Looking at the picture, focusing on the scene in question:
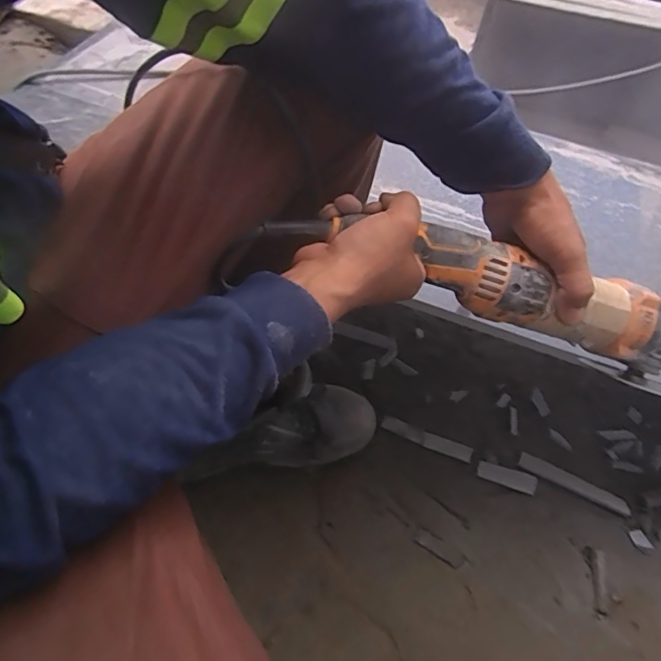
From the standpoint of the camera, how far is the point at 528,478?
656 millimetres

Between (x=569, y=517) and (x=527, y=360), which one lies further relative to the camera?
(x=527, y=360)

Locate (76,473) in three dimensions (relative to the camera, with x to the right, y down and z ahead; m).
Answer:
(-0.113, 0.063, 0.218)

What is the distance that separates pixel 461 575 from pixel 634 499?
0.856ft

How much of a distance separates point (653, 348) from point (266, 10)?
1.406 feet

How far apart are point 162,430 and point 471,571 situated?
1.622ft

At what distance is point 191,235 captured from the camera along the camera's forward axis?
36.3 cm

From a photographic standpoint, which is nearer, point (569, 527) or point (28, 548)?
point (28, 548)

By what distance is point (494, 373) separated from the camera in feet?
2.458

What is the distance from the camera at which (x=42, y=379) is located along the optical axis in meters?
0.245

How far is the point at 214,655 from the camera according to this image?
0.700 ft

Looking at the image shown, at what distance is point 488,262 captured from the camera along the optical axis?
41.1 cm

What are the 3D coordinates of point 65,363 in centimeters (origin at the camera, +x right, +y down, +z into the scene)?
(-13.8, 1.7, 25.6)

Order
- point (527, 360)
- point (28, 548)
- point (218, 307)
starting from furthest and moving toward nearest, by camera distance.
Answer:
point (527, 360)
point (218, 307)
point (28, 548)

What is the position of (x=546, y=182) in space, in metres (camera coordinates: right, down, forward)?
(0.178, -0.121, 0.404)

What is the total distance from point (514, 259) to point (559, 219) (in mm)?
47

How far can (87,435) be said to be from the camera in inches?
8.85

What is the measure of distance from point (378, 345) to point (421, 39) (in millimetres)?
469

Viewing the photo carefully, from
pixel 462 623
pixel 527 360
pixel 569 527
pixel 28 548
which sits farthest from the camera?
pixel 527 360

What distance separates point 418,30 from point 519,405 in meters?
0.538

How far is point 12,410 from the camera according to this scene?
8.90 inches

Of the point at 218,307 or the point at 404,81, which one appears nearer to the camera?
the point at 218,307

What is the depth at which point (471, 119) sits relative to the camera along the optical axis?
378mm
